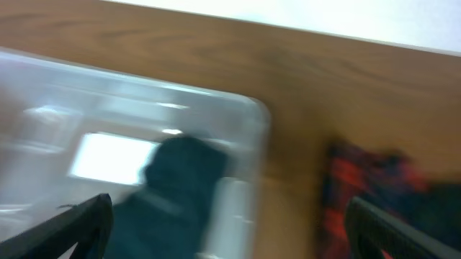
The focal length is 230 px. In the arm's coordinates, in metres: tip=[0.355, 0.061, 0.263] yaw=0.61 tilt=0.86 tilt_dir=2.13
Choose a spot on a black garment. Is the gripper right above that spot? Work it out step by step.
Black garment: pixel (160, 216)
Spot straight below the gripper: (218, 229)
Offset right in the image ≈ -0.084 m
Offset up in the image ≈ 0.016 m
Image right, in the arm's axes = (cos(yaw), sin(yaw)) = (cos(0.61), sin(0.61)) = (0.820, 0.573)
Image up, in the arm's axes = (-sin(yaw), cos(yaw)) = (-0.573, 0.820)
Move = offset right × image right + offset up × image up = -0.084 × (0.820, 0.573) + 0.016 × (-0.573, 0.820) = (-0.078, -0.035) m
Goal = tip + move = (0.355, 0.061) + (-0.078, -0.035) = (0.277, 0.026) m
Distance to move = √((-0.078)² + (-0.035)²) = 0.085 m
Lined up (within 0.02 m)? 0.085 ≥ 0.02, so no
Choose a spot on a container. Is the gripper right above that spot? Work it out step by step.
Container: pixel (83, 114)
Spot straight below the gripper: (218, 229)
Offset right in the image ≈ -0.228 m
Offset up in the image ≈ 0.174 m
Image right, in the arm's axes = (cos(yaw), sin(yaw)) = (cos(0.61), sin(0.61)) = (0.820, 0.573)
Image up, in the arm's axes = (-sin(yaw), cos(yaw)) = (-0.573, 0.820)
Move = offset right × image right + offset up × image up = -0.228 × (0.820, 0.573) + 0.174 × (-0.573, 0.820) = (-0.287, 0.012) m
Goal = tip + move = (0.355, 0.061) + (-0.287, 0.012) = (0.068, 0.073) m
Distance to move = √((-0.287)² + 0.012²) = 0.287 m
Lined up (within 0.02 m)? 0.287 ≥ 0.02, so no
